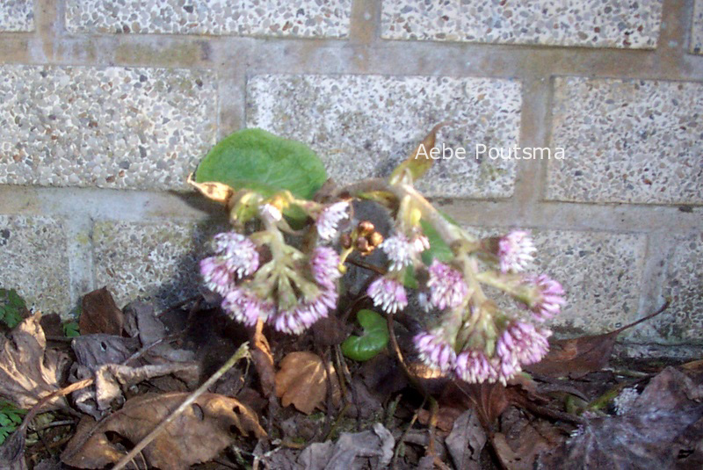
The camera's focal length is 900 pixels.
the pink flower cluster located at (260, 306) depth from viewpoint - 534 millimetres
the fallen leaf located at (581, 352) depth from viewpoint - 668 millimetres
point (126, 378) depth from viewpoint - 592 millimetres
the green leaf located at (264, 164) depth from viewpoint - 628 millimetres
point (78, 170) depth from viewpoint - 671 millimetres
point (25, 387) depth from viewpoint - 591 millimetres
